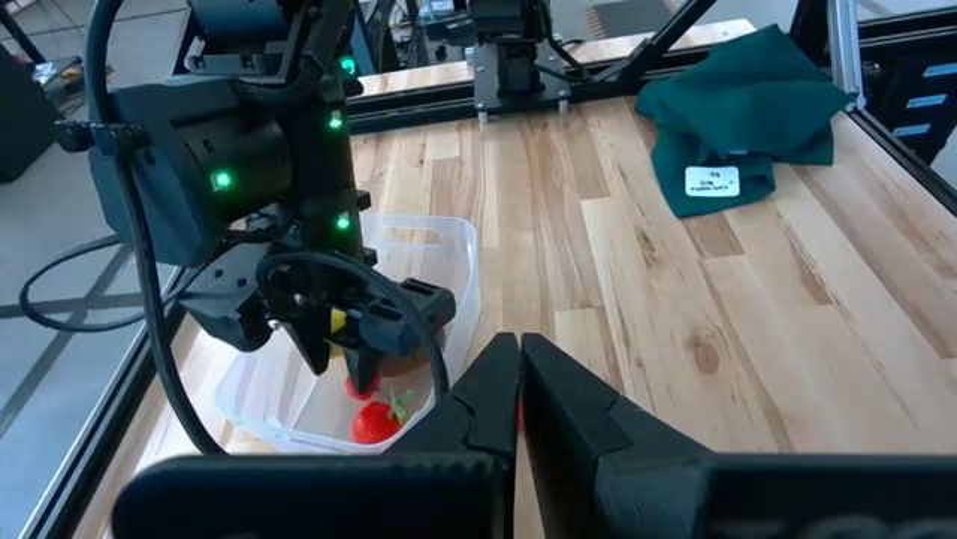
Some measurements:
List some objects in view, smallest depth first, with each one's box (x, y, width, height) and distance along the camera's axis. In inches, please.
1. red strawberry: [351, 401, 51, 44]; 14.3 in
2. dark green cloth: [636, 25, 215, 192]; 19.7 in

